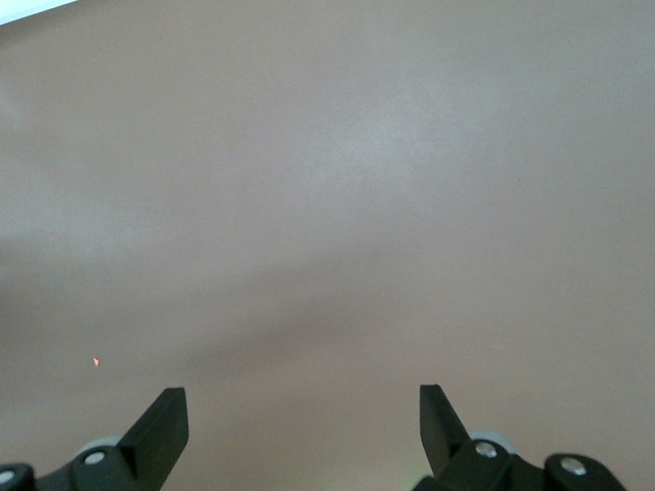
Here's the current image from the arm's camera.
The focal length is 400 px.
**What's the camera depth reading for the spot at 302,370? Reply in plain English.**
The z-distance from the camera to the spot at 302,370 is 67.4 cm.

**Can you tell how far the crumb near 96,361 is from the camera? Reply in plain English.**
The z-distance from the camera to the crumb near 96,361 is 67.8 cm.

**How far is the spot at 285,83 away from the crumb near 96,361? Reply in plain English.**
The vector from the spot at 285,83 to the crumb near 96,361 has a length of 56.5 cm.

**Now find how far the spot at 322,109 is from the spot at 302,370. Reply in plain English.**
Between the spot at 302,370 and the spot at 322,109, the distance is 43.0 cm.

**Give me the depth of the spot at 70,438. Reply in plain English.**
As far as I can tell, the spot at 70,438 is 69.8 cm from the camera.

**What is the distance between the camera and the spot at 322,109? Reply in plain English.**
The spot at 322,109 has a depth from the camera of 61.5 cm.

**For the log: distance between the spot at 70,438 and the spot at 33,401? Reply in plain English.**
The spot at 33,401 lies at a distance from the spot at 70,438 of about 9.1 cm.

